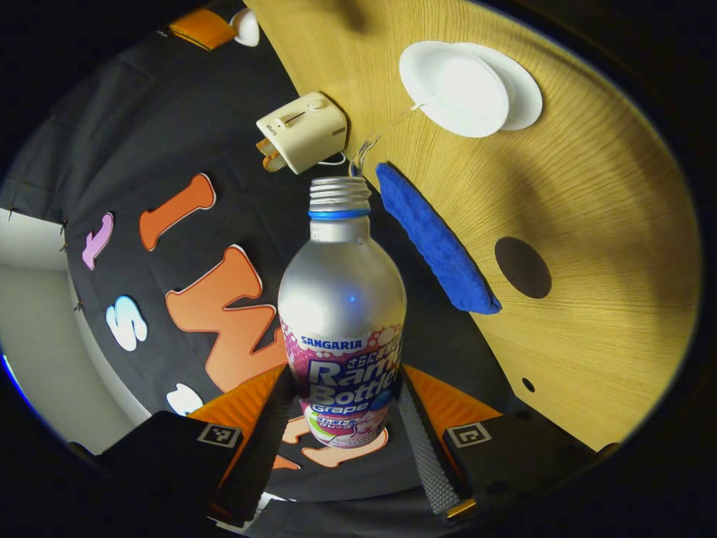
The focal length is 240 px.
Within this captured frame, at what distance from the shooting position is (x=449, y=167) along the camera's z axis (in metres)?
0.26

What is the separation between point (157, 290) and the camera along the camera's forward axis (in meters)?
0.55

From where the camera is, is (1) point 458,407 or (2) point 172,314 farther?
(2) point 172,314

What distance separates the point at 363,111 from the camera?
327 millimetres

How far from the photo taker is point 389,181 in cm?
40.6

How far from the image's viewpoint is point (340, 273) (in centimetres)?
8.7

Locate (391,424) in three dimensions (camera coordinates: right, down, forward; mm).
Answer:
(97, 463, 504)

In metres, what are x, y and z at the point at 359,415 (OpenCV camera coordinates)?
(0.002, 0.085, 0.102)

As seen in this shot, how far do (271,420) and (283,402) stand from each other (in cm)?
2.2

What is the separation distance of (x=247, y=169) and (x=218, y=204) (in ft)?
0.43

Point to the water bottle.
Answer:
(342,299)

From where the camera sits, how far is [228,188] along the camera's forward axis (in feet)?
1.75

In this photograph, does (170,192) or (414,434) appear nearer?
(414,434)

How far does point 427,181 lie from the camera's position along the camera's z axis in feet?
1.11

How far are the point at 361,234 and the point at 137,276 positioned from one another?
0.86 metres

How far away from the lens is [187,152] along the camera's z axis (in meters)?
0.45

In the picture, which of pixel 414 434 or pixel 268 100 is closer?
pixel 414 434

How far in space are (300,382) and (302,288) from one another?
0.06 metres
